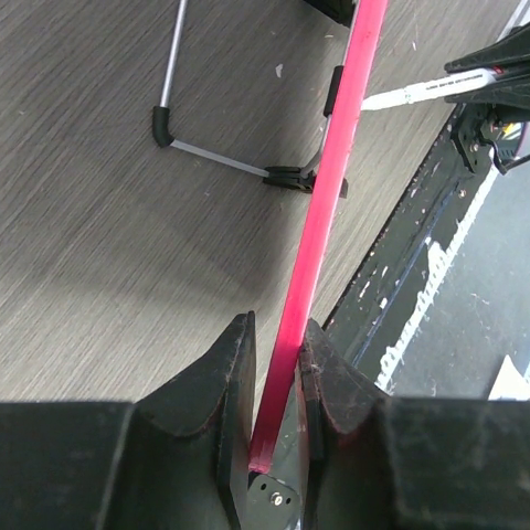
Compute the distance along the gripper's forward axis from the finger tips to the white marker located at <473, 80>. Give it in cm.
16.4 cm
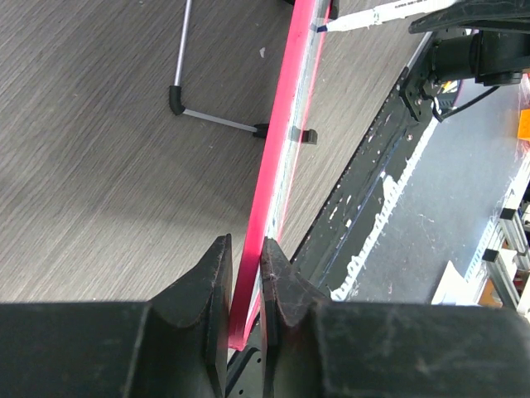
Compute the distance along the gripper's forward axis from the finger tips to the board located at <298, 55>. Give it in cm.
3.6 cm
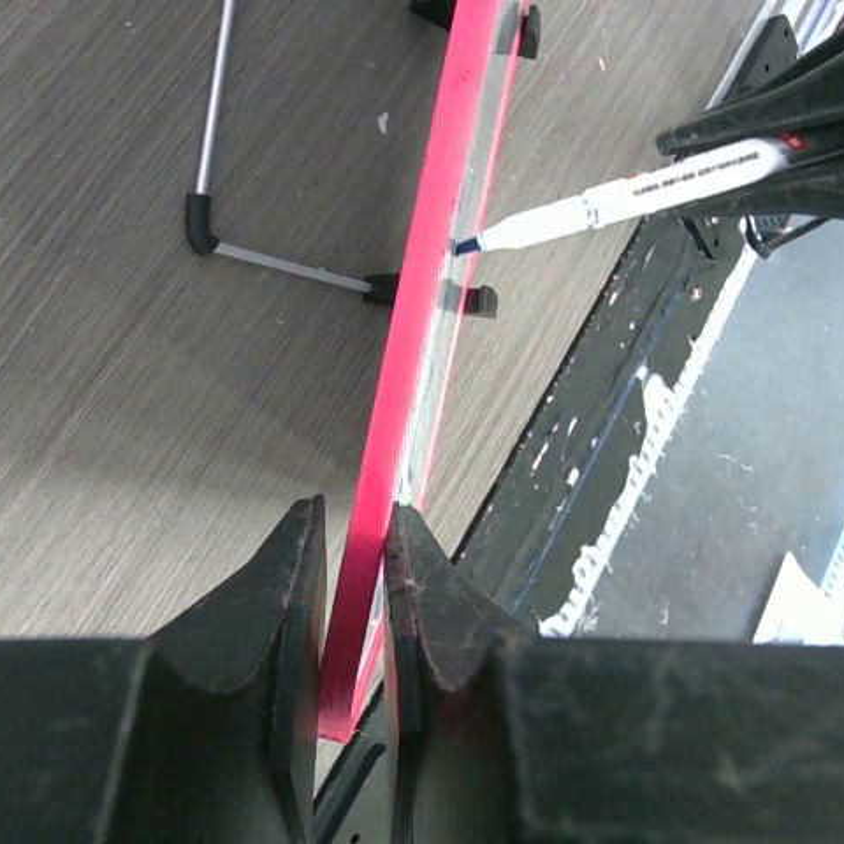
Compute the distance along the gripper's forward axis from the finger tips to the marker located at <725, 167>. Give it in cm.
8.1 cm
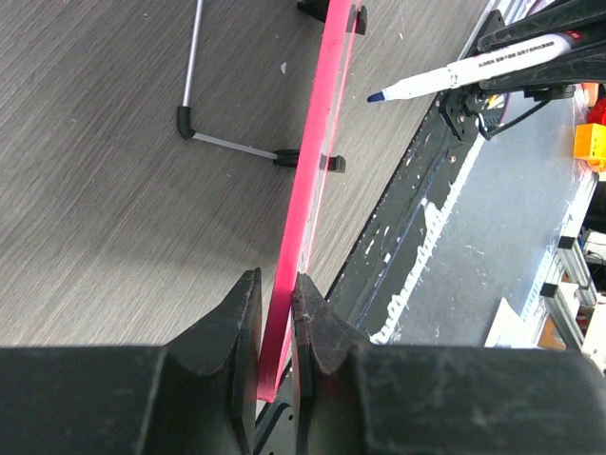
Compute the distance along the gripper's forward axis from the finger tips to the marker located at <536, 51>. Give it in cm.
7.4 cm
